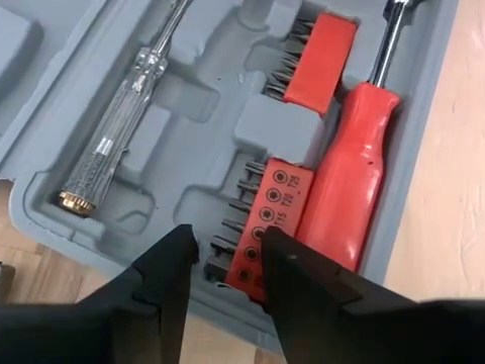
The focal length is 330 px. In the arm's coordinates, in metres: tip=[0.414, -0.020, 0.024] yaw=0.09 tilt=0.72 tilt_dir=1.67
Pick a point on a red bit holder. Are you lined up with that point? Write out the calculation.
Red bit holder: at (284, 194)
Spot straight below the gripper: (229, 242)
Gap right in the image ≈ 0.018 m
Gap up in the image ≈ 0.015 m
Image right, in the arm's axes = (cos(yaw), sin(yaw)) = (cos(0.09), sin(0.09)) = (0.996, 0.090)
Image up, in the arm's axes = (-sin(yaw), cos(yaw)) = (-0.090, 0.996)
Move = gap right · image right + gap up · image up = 0.018 · (0.996, 0.090) + 0.015 · (-0.090, 0.996) = (0.017, 0.017) m
Target = tip + move = (0.414, -0.020) + (0.017, 0.017) = (0.431, -0.003) m
Distance to move = √(0.017² + 0.017²) = 0.024 m
Lined up (within 0.02 m)? 0.024 ≥ 0.02, so no
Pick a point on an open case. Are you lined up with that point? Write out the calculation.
Open case: at (176, 131)
Spot straight below the gripper: (229, 242)
Gap right in the image ≈ -0.020 m
Gap up in the image ≈ 0.045 m
Image right, in the arm's axes = (cos(yaw), sin(yaw)) = (cos(0.09), sin(0.09)) = (0.996, 0.090)
Image up, in the arm's axes = (-sin(yaw), cos(yaw)) = (-0.090, 0.996)
Move = gap right · image right + gap up · image up = -0.020 · (0.996, 0.090) + 0.045 · (-0.090, 0.996) = (-0.024, 0.043) m
Target = tip + move = (0.414, -0.020) + (-0.024, 0.043) = (0.390, 0.023) m
Distance to move = √((-0.024)² + 0.043²) = 0.049 m
Lined up (within 0.02 m)? 0.049 ≥ 0.02, so no
